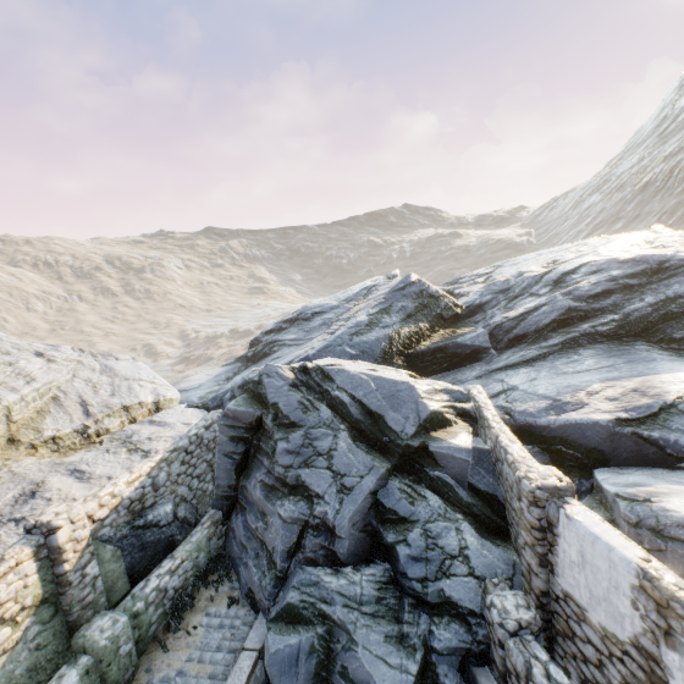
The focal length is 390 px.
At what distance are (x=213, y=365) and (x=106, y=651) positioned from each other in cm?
6472

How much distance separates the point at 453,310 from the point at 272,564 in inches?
504

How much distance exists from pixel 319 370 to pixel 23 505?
7.65 meters

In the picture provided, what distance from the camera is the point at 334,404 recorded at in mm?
10068

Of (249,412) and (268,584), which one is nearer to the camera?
(268,584)

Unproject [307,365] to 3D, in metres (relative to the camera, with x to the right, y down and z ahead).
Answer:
(-0.94, 0.66, 10.80)

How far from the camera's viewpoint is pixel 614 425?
29.9ft

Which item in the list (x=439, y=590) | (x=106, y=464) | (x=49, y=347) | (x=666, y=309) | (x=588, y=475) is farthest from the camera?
(x=49, y=347)

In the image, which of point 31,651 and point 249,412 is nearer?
point 31,651

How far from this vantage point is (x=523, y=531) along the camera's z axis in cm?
665

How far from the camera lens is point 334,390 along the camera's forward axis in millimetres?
10201

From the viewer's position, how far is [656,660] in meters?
4.59

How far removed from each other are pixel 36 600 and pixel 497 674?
7.94 m

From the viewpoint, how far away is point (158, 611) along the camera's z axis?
27.9ft

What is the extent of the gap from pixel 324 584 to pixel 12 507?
774 cm

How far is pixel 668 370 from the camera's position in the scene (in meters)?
10.6

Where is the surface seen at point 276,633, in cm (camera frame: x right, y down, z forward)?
(-120, 538, 737)

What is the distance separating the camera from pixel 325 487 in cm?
835

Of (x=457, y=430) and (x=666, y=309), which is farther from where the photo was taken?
(x=666, y=309)

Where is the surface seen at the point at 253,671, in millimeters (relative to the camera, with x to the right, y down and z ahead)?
(-1606, 6010, 7308)

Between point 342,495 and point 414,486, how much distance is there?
1.65 meters

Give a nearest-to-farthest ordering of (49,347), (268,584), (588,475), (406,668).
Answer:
(406,668) < (268,584) < (588,475) < (49,347)

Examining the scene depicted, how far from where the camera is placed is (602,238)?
18.7m
